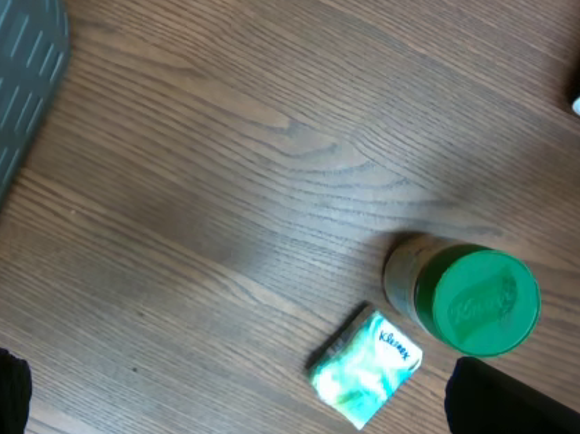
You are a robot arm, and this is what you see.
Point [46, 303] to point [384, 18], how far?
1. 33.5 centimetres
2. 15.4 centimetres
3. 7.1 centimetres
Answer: 1
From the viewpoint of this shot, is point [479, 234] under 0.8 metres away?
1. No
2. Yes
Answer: 2
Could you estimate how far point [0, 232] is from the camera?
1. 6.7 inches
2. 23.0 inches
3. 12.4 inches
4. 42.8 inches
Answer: 3
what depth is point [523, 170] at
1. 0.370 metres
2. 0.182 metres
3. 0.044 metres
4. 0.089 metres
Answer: 1
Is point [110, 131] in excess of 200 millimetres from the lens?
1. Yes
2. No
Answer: 1
